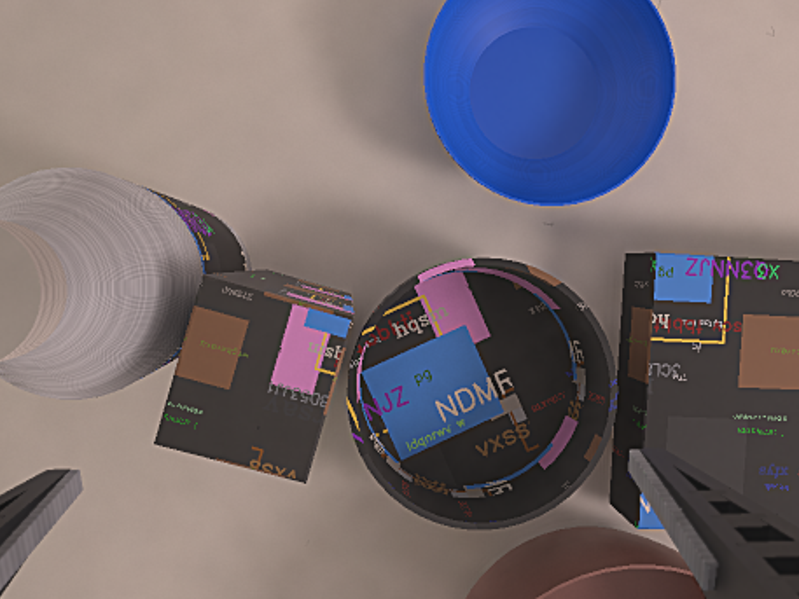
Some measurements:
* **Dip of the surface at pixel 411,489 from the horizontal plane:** 86 degrees
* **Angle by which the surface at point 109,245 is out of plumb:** 28 degrees
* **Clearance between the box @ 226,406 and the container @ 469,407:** 0.7 cm
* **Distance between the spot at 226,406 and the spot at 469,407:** 16.5 cm
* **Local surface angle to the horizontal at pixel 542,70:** 0 degrees
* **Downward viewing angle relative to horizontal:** 85 degrees
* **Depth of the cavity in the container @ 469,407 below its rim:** 3.9 cm
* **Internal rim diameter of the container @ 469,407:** 10.6 cm
